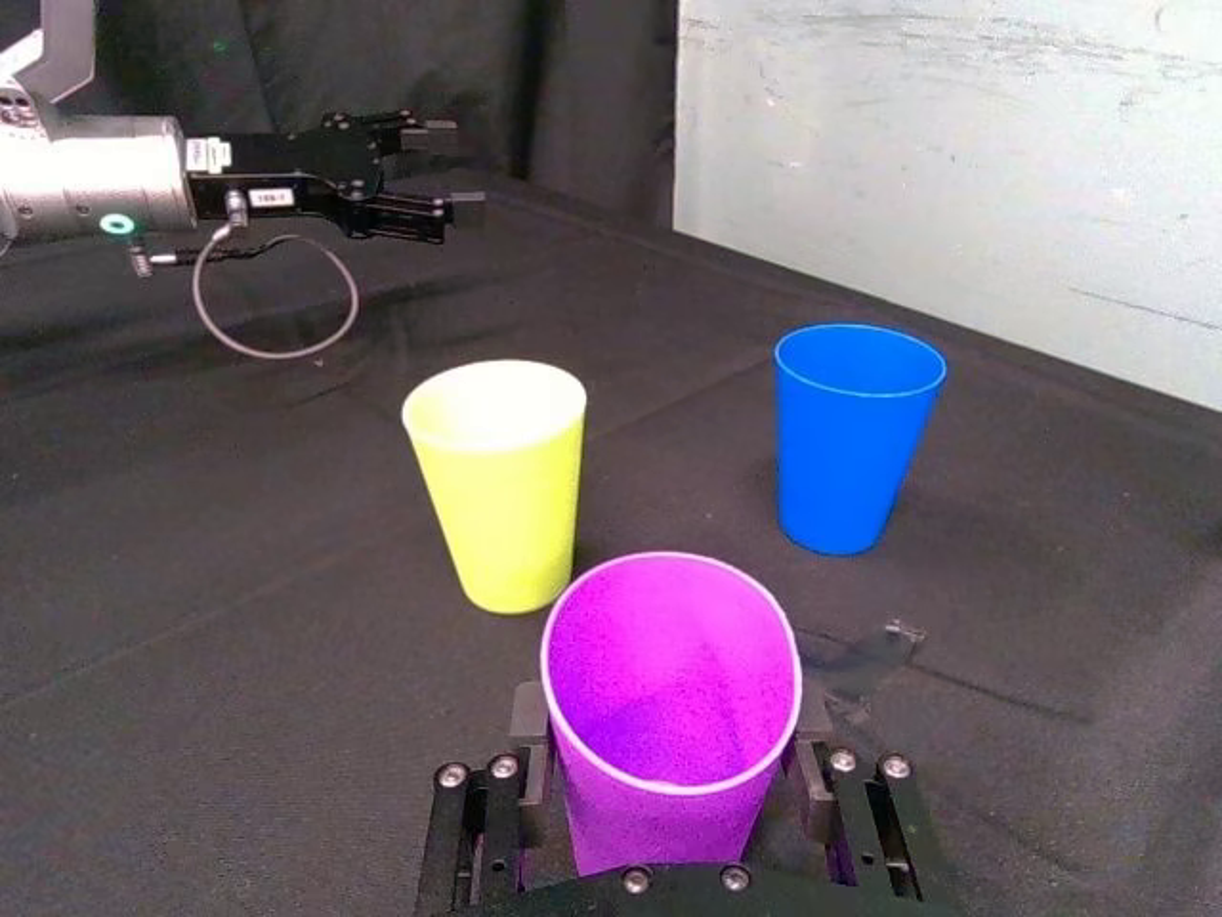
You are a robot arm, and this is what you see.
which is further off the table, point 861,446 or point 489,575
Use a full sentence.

Of point 861,446 and point 489,575, point 861,446 is higher.

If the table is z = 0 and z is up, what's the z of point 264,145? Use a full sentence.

Point 264,145 is 0.130 m above the table.

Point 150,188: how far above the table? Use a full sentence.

Relative to the table, the height of point 150,188 is 0.121 m.

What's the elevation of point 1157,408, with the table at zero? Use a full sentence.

Relative to the table, the height of point 1157,408 is 0.000 m.

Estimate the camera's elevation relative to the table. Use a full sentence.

The camera is 0.212 m above the table.

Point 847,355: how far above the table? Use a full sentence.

Measured up from the table, point 847,355 is at 0.068 m.

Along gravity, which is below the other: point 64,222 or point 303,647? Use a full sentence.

Of point 64,222 and point 303,647, point 303,647 is lower.

